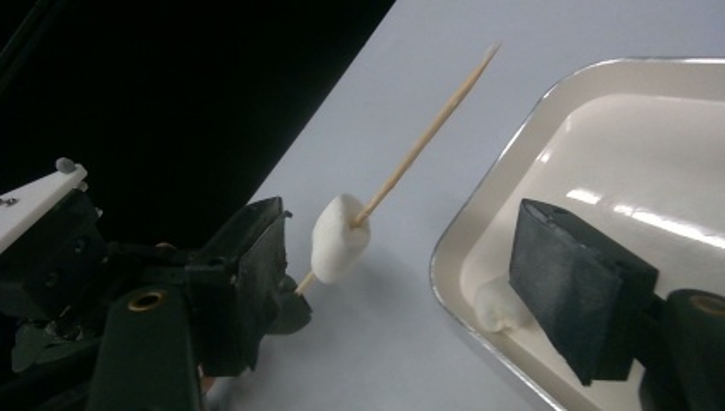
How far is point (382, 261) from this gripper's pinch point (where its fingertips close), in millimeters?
145

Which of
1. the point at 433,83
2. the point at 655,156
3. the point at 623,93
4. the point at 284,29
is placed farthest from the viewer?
the point at 284,29

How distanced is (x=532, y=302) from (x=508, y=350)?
2.74 inches

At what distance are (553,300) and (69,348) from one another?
186 millimetres

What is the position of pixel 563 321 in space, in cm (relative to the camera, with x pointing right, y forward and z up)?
(4.7, 8.7, -2.7)

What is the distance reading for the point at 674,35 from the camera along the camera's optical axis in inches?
7.46

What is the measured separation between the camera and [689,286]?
0.135 metres

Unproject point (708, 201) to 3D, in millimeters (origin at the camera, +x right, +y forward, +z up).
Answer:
(136, 144, 2)

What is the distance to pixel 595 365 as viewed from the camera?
0.076 meters

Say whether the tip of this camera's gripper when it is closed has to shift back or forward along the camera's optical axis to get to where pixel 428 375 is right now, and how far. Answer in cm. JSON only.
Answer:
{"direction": "forward", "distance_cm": 7.8}

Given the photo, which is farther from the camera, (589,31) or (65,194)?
(589,31)

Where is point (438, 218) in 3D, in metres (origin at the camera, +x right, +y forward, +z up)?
(0.049, 0.238, -0.008)

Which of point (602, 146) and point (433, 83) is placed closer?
point (602, 146)

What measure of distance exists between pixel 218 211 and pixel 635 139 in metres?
0.976

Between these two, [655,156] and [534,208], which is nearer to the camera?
[534,208]

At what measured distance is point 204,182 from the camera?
958 millimetres

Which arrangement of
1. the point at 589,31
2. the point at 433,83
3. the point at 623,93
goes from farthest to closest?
the point at 433,83
the point at 589,31
the point at 623,93

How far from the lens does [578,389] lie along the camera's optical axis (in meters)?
0.143

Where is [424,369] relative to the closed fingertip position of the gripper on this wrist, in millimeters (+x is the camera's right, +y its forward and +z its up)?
(24, 81, -79)

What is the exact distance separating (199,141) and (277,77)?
24.9 centimetres

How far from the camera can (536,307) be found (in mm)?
100

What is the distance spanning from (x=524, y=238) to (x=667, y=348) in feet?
0.156

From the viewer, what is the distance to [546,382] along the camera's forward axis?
0.481 feet

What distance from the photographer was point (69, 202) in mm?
166

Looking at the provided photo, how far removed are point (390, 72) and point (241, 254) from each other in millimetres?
343

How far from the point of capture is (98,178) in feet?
2.889

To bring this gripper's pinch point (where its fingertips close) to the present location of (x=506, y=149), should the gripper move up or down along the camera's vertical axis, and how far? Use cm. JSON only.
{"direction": "up", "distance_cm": 3.7}
